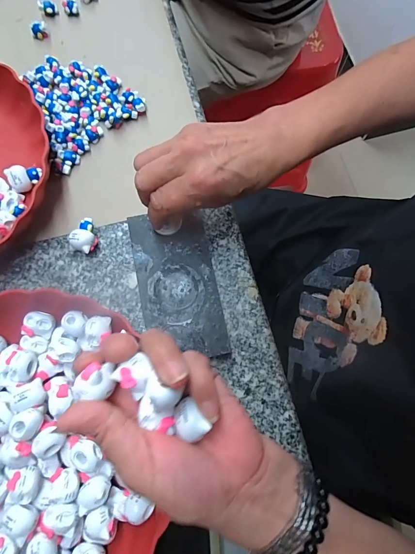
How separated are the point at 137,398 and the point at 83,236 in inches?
7.17

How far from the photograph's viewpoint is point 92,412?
0.561ft

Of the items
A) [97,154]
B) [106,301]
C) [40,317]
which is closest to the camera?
[40,317]

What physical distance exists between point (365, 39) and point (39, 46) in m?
1.322

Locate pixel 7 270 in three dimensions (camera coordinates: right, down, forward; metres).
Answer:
(-0.203, -0.006, 0.322)

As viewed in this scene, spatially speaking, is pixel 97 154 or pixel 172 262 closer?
pixel 172 262

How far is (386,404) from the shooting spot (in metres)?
0.228

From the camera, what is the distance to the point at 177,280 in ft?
0.990

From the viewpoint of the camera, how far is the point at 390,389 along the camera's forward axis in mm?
227

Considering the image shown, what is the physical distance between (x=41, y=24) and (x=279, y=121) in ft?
1.090

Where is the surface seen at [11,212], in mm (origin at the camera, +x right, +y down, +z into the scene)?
(-193, -64, 311)

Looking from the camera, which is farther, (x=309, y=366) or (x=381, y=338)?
(x=309, y=366)

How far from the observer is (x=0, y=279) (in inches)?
12.59

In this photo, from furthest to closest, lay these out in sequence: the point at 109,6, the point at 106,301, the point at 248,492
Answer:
the point at 109,6
the point at 106,301
the point at 248,492

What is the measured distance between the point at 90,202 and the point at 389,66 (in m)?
0.315

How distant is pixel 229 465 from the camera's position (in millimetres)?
185

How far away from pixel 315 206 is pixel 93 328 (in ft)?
1.186

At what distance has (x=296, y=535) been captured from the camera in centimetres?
19.1

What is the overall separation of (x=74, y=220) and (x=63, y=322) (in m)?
0.121

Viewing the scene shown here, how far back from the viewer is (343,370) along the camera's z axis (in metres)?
0.278

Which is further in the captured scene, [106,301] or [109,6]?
[109,6]

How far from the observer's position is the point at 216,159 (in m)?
0.234

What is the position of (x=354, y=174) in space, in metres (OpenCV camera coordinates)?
(0.348, -0.242, 0.752)
